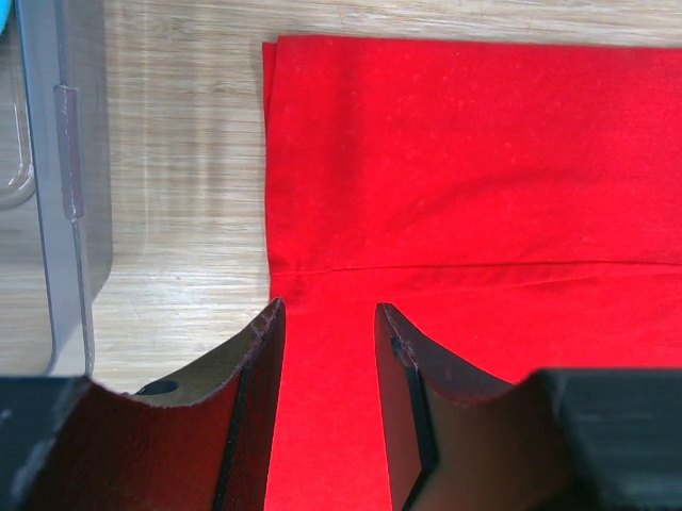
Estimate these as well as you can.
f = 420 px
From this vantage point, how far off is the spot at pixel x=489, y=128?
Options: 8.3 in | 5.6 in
8.3 in

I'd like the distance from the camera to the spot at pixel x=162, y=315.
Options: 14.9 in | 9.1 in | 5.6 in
9.1 in

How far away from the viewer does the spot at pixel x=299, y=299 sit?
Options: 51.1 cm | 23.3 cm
23.3 cm

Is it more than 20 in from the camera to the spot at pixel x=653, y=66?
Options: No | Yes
No

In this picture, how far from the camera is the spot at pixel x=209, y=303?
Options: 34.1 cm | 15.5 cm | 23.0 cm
23.0 cm

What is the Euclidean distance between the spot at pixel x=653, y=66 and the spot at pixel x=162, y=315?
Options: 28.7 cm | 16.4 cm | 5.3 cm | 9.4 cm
28.7 cm

